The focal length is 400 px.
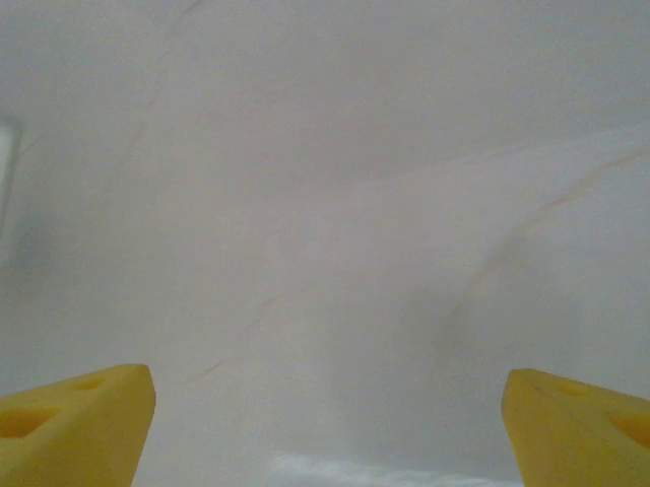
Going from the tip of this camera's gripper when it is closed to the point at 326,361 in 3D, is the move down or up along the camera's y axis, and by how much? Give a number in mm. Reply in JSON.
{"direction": "down", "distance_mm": 32}

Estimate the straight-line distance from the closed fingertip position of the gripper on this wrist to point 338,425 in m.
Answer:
0.139

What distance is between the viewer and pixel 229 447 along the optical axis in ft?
0.810

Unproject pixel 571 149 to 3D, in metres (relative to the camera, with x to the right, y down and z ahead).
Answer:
(0.109, -0.041, 0.174)

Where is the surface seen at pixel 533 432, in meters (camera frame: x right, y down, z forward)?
(0.043, 0.039, 0.081)

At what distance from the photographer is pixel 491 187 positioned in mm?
188

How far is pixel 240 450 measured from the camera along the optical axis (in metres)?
0.243

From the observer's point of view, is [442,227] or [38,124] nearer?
[442,227]

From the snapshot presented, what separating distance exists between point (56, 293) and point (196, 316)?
0.152 metres

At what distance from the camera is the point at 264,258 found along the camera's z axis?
9.49 inches

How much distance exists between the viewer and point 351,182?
21.9cm

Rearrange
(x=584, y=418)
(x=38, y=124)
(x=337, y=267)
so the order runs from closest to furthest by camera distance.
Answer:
(x=584, y=418) → (x=337, y=267) → (x=38, y=124)

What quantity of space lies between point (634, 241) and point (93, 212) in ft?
1.121

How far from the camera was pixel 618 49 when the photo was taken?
168 mm

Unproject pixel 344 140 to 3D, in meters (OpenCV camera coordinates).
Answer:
(0.012, -0.057, 0.221)

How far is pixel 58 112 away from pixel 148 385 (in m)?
0.336

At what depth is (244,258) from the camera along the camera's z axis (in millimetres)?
247

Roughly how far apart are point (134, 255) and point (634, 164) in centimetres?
29.7

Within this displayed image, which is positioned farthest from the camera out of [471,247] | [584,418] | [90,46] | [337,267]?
[90,46]

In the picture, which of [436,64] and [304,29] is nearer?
[436,64]

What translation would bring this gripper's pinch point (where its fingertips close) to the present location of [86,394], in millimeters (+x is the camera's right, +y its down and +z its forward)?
(-46, -5, -20)

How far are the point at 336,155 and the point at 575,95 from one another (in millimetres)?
116

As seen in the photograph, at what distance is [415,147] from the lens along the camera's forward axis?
0.670 feet

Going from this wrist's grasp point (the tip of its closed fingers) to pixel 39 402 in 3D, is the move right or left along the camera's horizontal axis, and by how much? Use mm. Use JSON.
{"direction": "left", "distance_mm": 52}

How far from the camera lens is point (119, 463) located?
80 millimetres

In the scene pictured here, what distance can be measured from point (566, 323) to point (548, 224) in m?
0.044

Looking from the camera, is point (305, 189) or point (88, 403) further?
point (305, 189)
